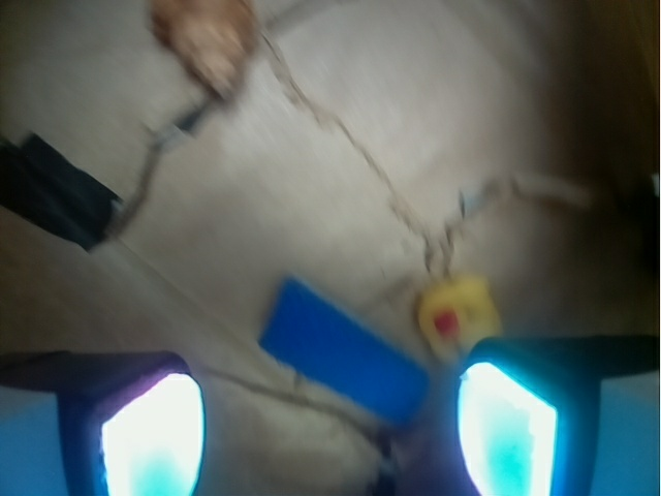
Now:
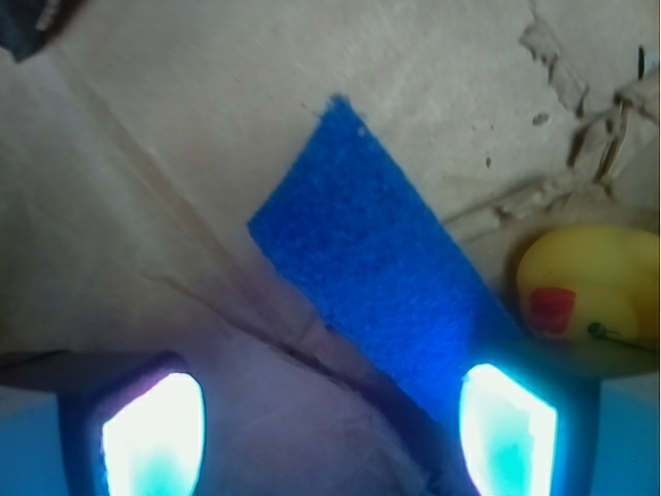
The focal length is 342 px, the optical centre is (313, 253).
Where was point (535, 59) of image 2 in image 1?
[396, 214]
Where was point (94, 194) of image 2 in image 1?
[156, 326]
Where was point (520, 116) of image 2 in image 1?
[394, 246]
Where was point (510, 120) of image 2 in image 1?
[389, 249]
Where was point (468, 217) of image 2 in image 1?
[376, 303]
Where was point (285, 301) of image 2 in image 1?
[282, 368]
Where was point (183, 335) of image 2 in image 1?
[221, 401]
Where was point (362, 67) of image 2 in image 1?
[305, 235]
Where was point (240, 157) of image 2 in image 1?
[244, 292]
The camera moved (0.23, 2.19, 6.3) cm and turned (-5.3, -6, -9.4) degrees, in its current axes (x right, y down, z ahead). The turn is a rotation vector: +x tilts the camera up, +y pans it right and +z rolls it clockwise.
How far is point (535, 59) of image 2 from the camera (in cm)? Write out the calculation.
Match in image 1: (396, 214)
Lens distortion: too large to triangulate
Estimated depth ≈ 7.1 cm
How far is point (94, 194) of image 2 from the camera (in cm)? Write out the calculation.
Match in image 1: (156, 326)
Lens distortion: too large to triangulate
Estimated depth ≈ 8.4 cm
